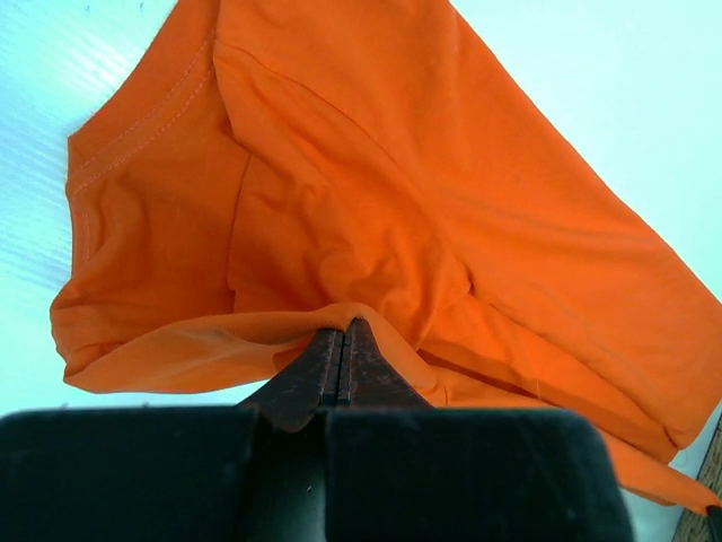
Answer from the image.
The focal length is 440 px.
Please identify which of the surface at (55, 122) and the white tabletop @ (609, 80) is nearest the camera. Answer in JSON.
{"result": "surface at (55, 122)"}

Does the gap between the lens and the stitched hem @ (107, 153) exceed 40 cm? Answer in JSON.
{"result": false}

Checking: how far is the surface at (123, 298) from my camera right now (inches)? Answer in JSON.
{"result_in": 9.0}

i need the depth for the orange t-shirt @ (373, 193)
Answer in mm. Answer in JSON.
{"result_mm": 264}

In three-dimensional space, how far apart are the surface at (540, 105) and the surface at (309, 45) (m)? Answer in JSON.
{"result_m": 0.165}

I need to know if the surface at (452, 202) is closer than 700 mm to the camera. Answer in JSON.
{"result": true}

